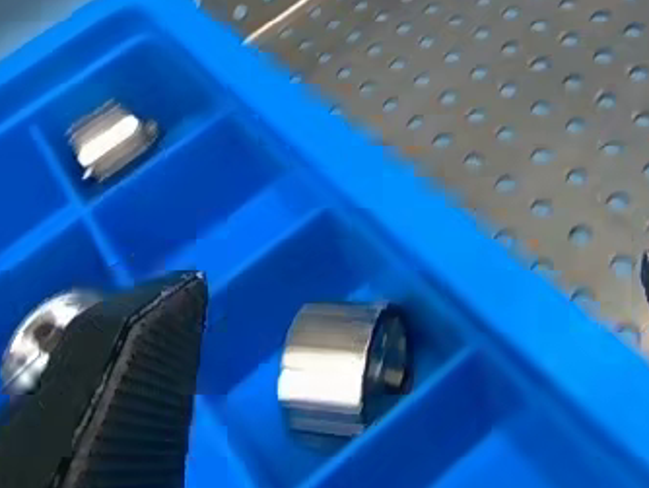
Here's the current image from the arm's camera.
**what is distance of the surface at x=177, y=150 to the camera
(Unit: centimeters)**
21.7 cm

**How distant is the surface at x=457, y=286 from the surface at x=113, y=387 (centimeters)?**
8.3 cm

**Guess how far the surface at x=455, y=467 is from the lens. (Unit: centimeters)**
18.6 cm

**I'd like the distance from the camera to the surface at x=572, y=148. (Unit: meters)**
0.241 m

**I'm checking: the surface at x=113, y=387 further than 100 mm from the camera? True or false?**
False

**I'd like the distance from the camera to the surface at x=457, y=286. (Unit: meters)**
0.143 m

